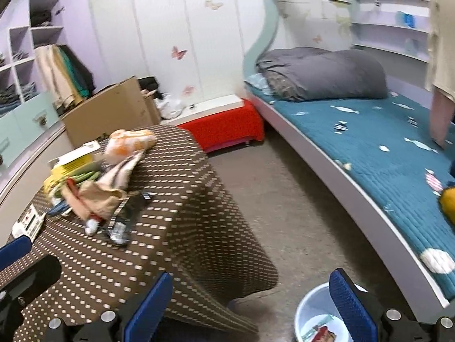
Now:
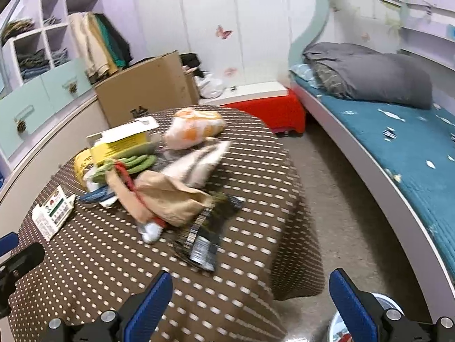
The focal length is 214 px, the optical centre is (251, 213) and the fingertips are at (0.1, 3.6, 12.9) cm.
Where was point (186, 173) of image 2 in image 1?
[112, 179]
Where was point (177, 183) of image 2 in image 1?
[102, 185]
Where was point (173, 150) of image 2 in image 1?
[112, 165]
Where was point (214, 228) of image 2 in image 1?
[130, 217]
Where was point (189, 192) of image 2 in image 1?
[110, 191]
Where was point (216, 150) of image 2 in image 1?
[133, 159]
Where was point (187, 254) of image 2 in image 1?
[108, 235]
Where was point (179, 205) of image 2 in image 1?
[105, 202]
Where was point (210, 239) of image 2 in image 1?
[126, 224]
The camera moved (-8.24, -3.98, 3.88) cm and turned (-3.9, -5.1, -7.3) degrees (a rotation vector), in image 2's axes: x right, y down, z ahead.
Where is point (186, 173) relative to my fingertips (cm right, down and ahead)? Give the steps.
Match in image 1: (112, 179)
Lens distortion: too large to triangulate
Depth ≈ 19.4 cm
Right of the camera ≈ -6.2 cm
Down from the camera ≈ -3.7 cm
Offset = (right, down, depth) - fingertips = (-6.2, -3.7, 19.4) - (0.1, 3.6, 12.9) = (-6.3, -7.3, 6.5) cm
Between the fingers? no
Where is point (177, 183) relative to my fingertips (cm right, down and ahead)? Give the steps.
Match in image 1: (102, 185)
Lens distortion: too large to triangulate
Depth ≈ 17.2 cm
Right of the camera ≈ -6.3 cm
Down from the camera ≈ -2.5 cm
Offset = (right, down, depth) - fingertips = (-6.3, -2.5, 17.2) - (0.1, 3.6, 12.9) = (-6.4, -6.1, 4.3) cm
Between the fingers? no
